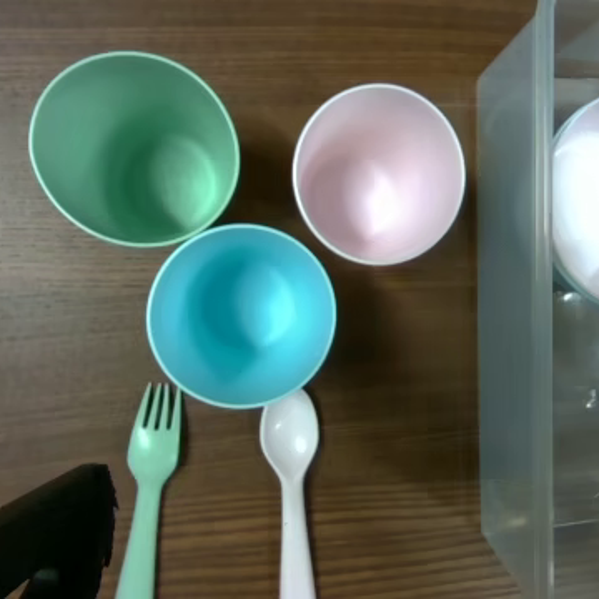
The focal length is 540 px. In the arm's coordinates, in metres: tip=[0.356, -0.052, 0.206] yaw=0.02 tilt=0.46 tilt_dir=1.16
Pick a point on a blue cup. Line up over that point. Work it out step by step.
Blue cup: at (243, 306)
Spot straight below the gripper: (307, 366)
Error right in the picture ≈ -0.029 m
Error up in the picture ≈ 0.022 m
Picture right, in the arm's axes = (cos(yaw), sin(yaw)) = (cos(0.02), sin(0.02)) = (1.000, 0.020)
Picture up, in the arm's axes = (-sin(yaw), cos(yaw)) = (-0.020, 1.000)
Move = error right × picture right + error up × picture up = -0.029 × (1.000, 0.020) + 0.022 × (-0.020, 1.000) = (-0.029, 0.021) m
Goal = tip + move = (0.356, -0.052) + (-0.029, 0.021) = (0.327, -0.031) m
Length of the move = √((-0.029)² + 0.021²) = 0.036 m
Lined up before the move (within 0.02 m)? 0.036 ≥ 0.02, so no
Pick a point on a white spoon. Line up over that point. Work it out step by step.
White spoon: at (292, 421)
Spot straight below the gripper: (307, 366)
Error right in the picture ≈ -0.002 m
Error up in the picture ≈ -0.044 m
Picture right, in the arm's axes = (cos(yaw), sin(yaw)) = (cos(0.02), sin(0.02)) = (1.000, 0.020)
Picture up, in the arm's axes = (-sin(yaw), cos(yaw)) = (-0.020, 1.000)
Move = error right × picture right + error up × picture up = -0.002 × (1.000, 0.020) + (-0.044) × (-0.020, 1.000) = (-0.001, -0.044) m
Goal = tip + move = (0.356, -0.052) + (-0.001, -0.044) = (0.355, -0.096) m
Length of the move = √((-0.001)² + (-0.044)²) = 0.044 m
Lined up before the move (within 0.02 m)? 0.044 ≥ 0.02, so no
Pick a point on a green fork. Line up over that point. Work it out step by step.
Green fork: at (158, 423)
Spot straight below the gripper: (307, 366)
Error right in the picture ≈ -0.074 m
Error up in the picture ≈ -0.043 m
Picture right, in the arm's axes = (cos(yaw), sin(yaw)) = (cos(0.02), sin(0.02)) = (1.000, 0.020)
Picture up, in the arm's axes = (-sin(yaw), cos(yaw)) = (-0.020, 1.000)
Move = error right × picture right + error up × picture up = -0.074 × (1.000, 0.020) + (-0.043) × (-0.020, 1.000) = (-0.073, -0.044) m
Goal = tip + move = (0.356, -0.052) + (-0.073, -0.044) = (0.283, -0.096) m
Length of the move = √((-0.073)² + (-0.044)²) = 0.085 m
Lined up before the move (within 0.02 m)? 0.085 ≥ 0.02, so no
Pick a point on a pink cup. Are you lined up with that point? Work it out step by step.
Pink cup: at (380, 172)
Spot straight below the gripper: (307, 366)
Error right in the picture ≈ 0.048 m
Error up in the picture ≈ 0.098 m
Picture right, in the arm's axes = (cos(yaw), sin(yaw)) = (cos(0.02), sin(0.02)) = (1.000, 0.020)
Picture up, in the arm's axes = (-sin(yaw), cos(yaw)) = (-0.020, 1.000)
Move = error right × picture right + error up × picture up = 0.048 × (1.000, 0.020) + 0.098 × (-0.020, 1.000) = (0.046, 0.099) m
Goal = tip + move = (0.356, -0.052) + (0.046, 0.099) = (0.402, 0.047) m
Length of the move = √(0.046² + 0.099²) = 0.109 m
Lined up (within 0.02 m)? 0.109 ≥ 0.02, so no
